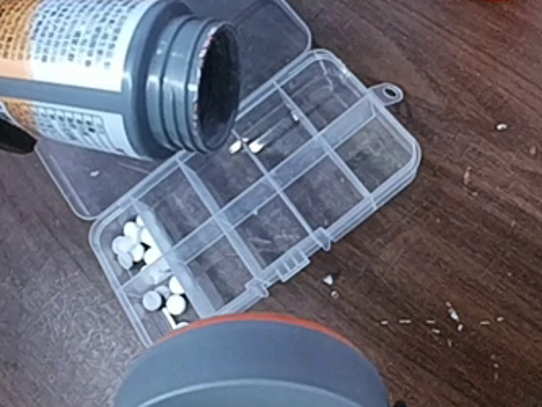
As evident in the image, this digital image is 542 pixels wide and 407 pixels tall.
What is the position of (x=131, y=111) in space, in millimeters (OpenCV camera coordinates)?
(-39, -25, 150)

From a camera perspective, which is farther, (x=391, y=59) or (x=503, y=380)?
(x=391, y=59)

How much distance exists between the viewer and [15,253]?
25.3cm

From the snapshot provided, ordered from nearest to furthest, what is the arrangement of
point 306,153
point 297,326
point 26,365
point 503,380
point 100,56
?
point 297,326, point 100,56, point 503,380, point 306,153, point 26,365

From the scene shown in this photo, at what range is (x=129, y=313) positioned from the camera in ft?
0.703

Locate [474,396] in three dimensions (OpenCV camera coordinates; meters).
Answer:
(0.073, 0.070, 0.182)

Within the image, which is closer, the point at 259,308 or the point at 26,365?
the point at 259,308

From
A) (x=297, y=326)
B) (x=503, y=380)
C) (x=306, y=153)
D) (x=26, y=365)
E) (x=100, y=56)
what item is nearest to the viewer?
(x=297, y=326)

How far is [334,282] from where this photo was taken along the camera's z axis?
0.208 m

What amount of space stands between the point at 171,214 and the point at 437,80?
123 millimetres

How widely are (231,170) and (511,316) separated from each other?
124 mm

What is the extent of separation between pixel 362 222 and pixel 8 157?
7.39 inches

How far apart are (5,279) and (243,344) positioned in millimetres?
212

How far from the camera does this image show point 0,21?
157mm

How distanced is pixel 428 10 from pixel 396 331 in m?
0.136

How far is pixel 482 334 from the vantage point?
0.613 ft

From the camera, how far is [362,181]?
0.697 feet

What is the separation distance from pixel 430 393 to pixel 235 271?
0.087 metres

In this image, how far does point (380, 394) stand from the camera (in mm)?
86

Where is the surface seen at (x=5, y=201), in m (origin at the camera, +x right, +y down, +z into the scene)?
(-0.137, 0.001, 0.264)

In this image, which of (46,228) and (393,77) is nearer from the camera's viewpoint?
(393,77)

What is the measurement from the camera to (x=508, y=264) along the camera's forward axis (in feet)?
0.625

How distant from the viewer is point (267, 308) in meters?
0.212
